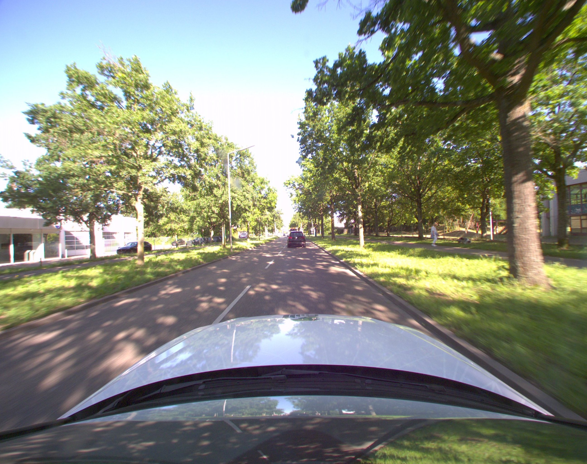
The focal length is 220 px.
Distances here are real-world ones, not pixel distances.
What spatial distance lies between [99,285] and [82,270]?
427cm

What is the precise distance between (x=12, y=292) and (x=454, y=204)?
94.3 feet

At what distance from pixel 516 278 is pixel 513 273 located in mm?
118

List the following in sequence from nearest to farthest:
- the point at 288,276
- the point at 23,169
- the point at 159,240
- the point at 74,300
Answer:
the point at 74,300
the point at 288,276
the point at 23,169
the point at 159,240

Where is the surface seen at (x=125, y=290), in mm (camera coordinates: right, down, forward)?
(-5041, 1710, 6423)

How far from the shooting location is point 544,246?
11482mm

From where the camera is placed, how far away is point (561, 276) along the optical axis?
5094 millimetres

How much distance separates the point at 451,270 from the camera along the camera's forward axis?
20.3ft

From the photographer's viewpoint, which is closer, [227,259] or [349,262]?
[349,262]

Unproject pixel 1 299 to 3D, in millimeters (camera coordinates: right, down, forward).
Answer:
(-7407, 1702, 5492)

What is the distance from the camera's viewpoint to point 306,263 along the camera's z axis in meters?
10.5

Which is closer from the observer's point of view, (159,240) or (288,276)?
(288,276)

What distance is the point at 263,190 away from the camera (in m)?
35.6

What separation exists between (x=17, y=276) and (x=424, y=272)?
15.6 m

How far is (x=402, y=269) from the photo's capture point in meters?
6.90

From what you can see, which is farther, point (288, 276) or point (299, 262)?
point (299, 262)

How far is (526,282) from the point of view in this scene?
4.39m

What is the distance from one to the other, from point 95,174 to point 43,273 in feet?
16.3

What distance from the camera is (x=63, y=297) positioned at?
17.8ft

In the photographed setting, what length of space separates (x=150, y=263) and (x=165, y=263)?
0.69 m

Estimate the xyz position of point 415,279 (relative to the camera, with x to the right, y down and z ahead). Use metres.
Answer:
(3.07, 1.24, 5.71)

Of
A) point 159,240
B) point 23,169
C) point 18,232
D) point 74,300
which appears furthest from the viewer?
point 159,240

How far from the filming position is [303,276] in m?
7.54
